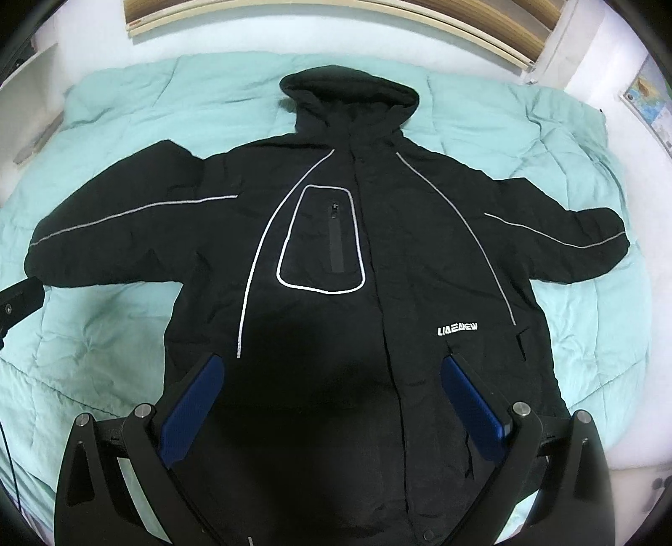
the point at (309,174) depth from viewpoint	409 millimetres
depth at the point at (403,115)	514 millimetres
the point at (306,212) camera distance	374 millimetres
